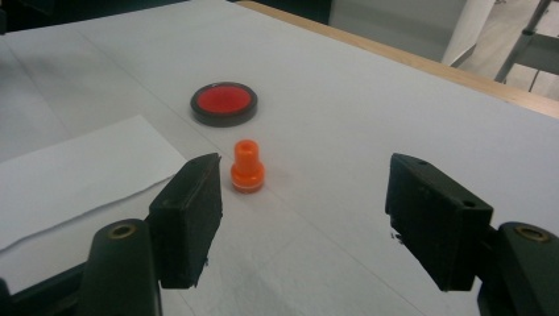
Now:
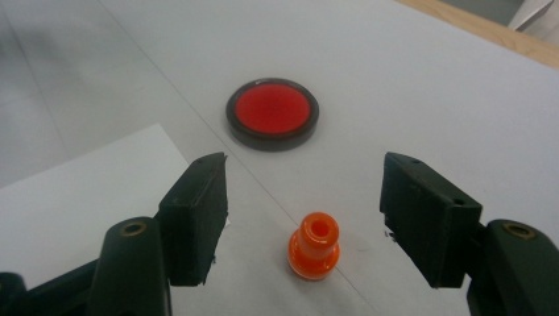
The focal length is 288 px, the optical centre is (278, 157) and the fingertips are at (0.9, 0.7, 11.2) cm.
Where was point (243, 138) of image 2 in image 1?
[204, 120]
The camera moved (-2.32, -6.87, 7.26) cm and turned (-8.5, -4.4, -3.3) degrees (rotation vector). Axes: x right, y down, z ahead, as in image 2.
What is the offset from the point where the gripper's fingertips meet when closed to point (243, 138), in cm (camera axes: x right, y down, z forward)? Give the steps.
Match in image 1: (204, 120)
Lens distortion: small
Without the rotation = (204, 120) rotated by (8.5, 4.4, 3.3) degrees = (229, 73)
Disparity in y = 73 − 138 = -65 px
Pixels from centre = 73 − 157 = -84 px
Depth = (focal length × move down − pixels from centre × move ahead) / disparity = (288 × (-6.87) − (-84) × 7.26) / (-65) = (-1978.56 − (-609.84)) / (-65) = -1368.72 / (-65) = 21.1 cm
Right of the camera = (x − centre x) × depth / focal length = (243 − 278) × 21.1 / 288 = -2.6 cm
Down from the camera = (y − centre y) × depth / focal length = (138 − 157) × 21.1 / 288 = -1.4 cm
Offset = (right, down, depth) − fingertips = (-2.6, -1.4, 21.1) − (0.9, 0.7, 11.2) = (-3.5, -2.1, 9.9) cm
Between the fingers? no
